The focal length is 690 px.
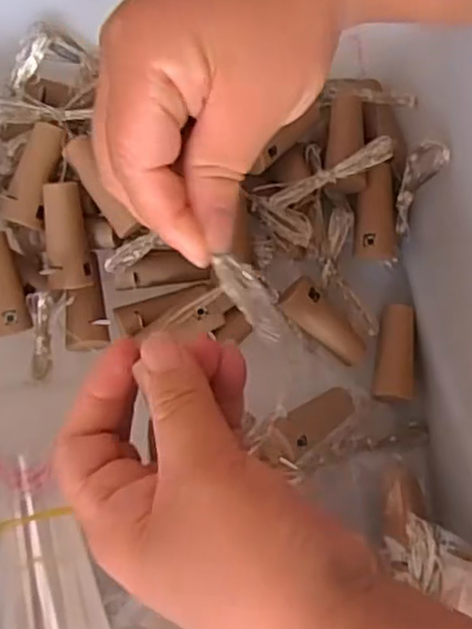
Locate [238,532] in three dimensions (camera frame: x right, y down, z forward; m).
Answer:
(0.001, 0.063, 0.204)

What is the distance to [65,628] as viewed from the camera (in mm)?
305

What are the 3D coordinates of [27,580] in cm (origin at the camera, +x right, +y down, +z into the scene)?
(-9.4, 12.0, 31.9)

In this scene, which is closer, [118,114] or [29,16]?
[118,114]

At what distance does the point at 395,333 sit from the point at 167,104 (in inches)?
7.67

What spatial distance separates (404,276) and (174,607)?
219mm

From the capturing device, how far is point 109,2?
1.061 ft

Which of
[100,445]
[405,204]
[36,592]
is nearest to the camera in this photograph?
[100,445]

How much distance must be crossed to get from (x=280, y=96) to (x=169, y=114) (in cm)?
4.0

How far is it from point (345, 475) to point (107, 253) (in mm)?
166

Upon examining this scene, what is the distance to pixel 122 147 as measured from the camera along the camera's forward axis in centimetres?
21.8

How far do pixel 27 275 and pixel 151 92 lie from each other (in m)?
0.165

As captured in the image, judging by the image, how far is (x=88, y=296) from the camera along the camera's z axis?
34.5 cm

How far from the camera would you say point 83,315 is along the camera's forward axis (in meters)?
0.344

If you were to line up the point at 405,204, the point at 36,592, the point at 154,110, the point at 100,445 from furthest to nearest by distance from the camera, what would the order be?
the point at 405,204
the point at 36,592
the point at 100,445
the point at 154,110

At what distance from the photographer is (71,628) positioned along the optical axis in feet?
0.999

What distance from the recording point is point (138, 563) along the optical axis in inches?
8.54

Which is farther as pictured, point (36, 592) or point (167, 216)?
point (36, 592)

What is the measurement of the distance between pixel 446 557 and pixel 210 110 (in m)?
0.213

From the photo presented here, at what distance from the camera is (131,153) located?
219 millimetres

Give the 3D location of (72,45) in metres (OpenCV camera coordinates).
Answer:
(-0.080, -0.132, 0.339)

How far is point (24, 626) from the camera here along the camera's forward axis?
30.7 cm

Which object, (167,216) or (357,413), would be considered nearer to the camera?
(167,216)
